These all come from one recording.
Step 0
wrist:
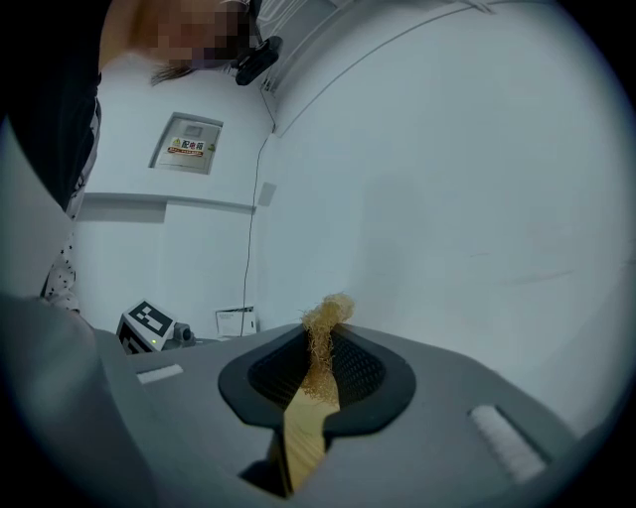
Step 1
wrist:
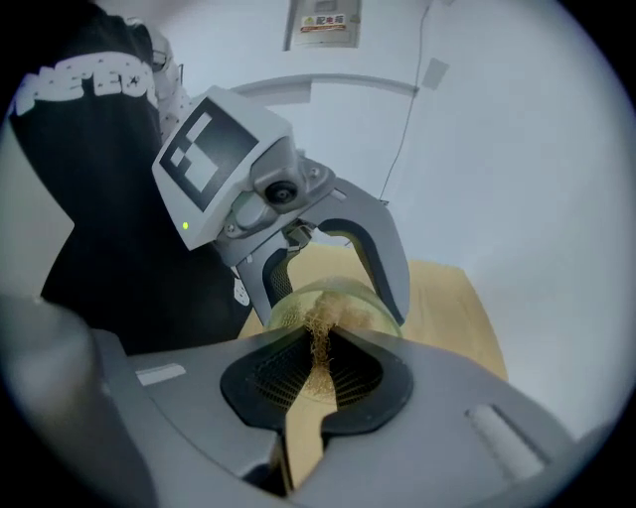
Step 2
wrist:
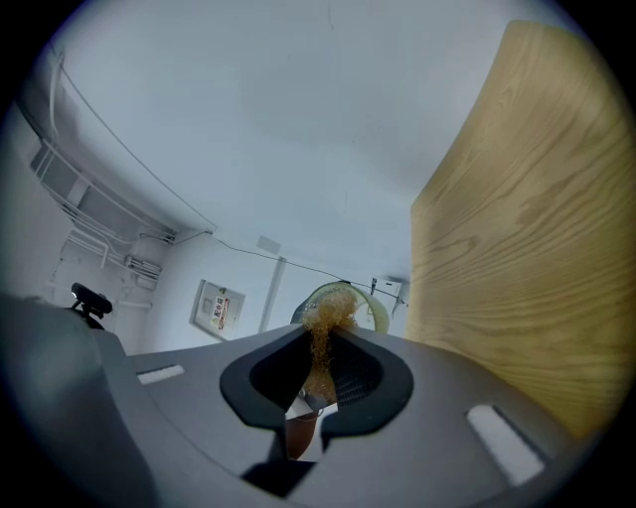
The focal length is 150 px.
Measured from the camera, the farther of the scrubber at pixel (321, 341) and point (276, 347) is the scrubber at pixel (321, 341).
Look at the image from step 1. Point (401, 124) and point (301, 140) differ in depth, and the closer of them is point (401, 124).
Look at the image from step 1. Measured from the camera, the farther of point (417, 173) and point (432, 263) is point (417, 173).
